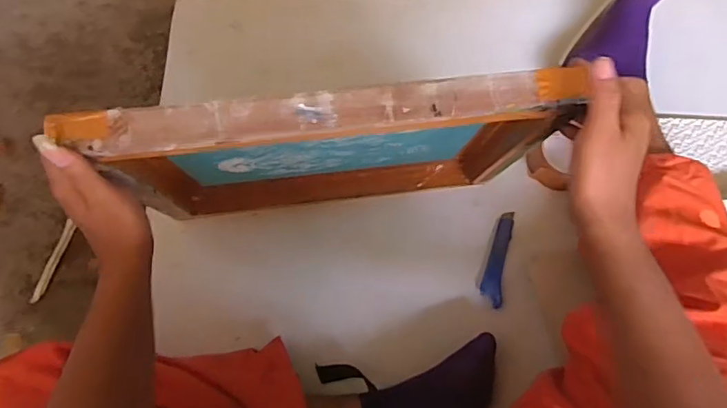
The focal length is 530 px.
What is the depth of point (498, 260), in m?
0.766
